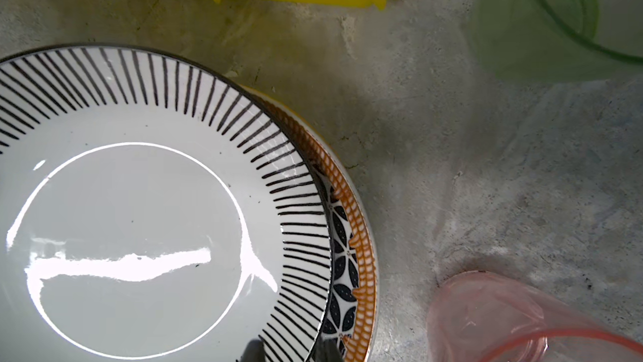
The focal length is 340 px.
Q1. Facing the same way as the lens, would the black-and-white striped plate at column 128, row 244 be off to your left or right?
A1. Left.

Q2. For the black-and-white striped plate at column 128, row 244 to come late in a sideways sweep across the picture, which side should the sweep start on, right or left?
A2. Right.

